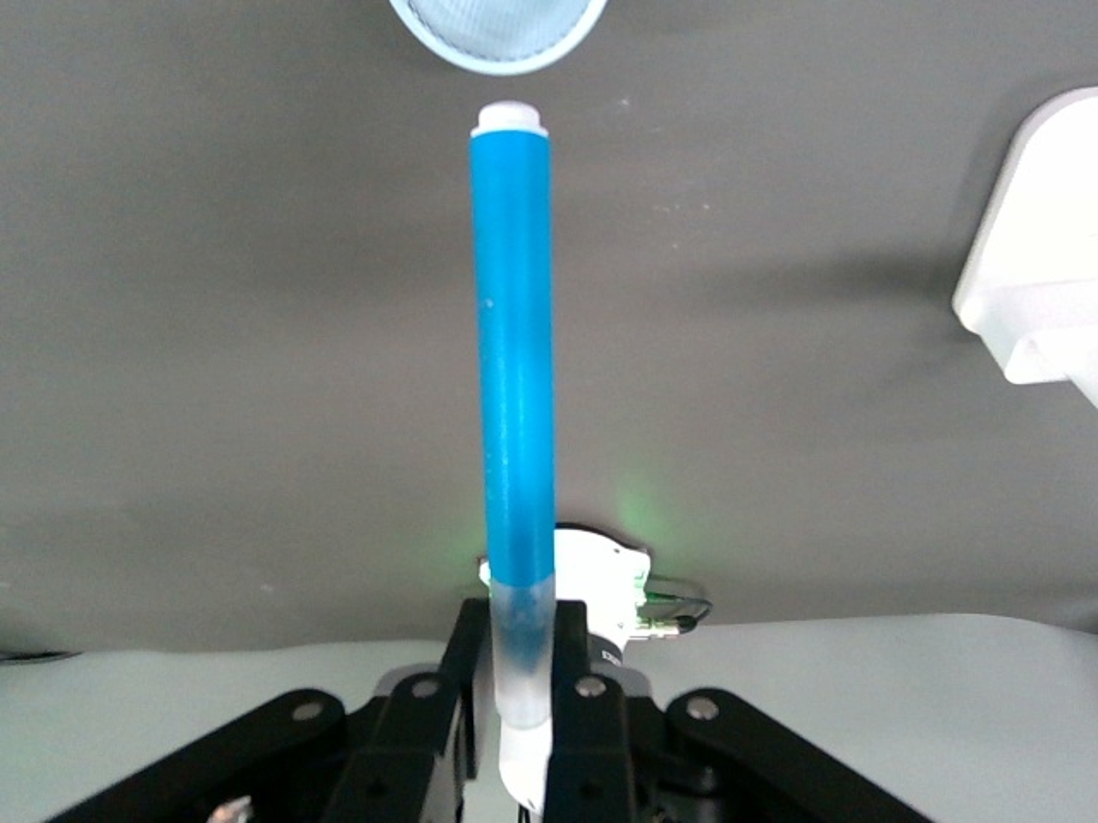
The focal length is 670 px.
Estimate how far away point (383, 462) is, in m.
0.628
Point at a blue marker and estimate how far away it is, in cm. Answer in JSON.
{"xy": [508, 146], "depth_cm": 11.7}
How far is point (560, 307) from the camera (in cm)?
48.9
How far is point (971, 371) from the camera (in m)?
0.530
